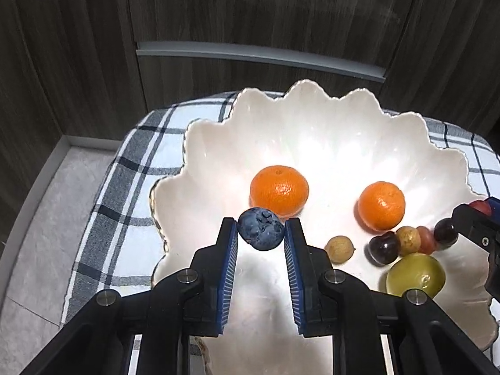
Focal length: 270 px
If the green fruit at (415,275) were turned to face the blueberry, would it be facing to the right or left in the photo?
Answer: left
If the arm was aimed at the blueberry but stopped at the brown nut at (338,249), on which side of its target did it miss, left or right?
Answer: right
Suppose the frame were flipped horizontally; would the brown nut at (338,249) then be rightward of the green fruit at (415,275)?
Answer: yes
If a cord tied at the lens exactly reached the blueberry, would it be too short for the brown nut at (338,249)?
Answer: yes
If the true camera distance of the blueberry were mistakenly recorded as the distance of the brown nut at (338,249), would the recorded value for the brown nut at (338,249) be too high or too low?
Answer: too low
